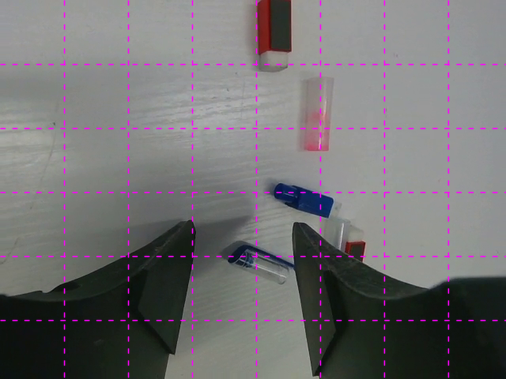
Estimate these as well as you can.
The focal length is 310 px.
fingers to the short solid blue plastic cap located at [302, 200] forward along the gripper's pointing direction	1.9 cm
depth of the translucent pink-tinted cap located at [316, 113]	16.5 cm
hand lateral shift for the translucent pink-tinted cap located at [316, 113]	right 3.9 cm
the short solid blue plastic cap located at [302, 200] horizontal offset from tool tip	right 3.1 cm
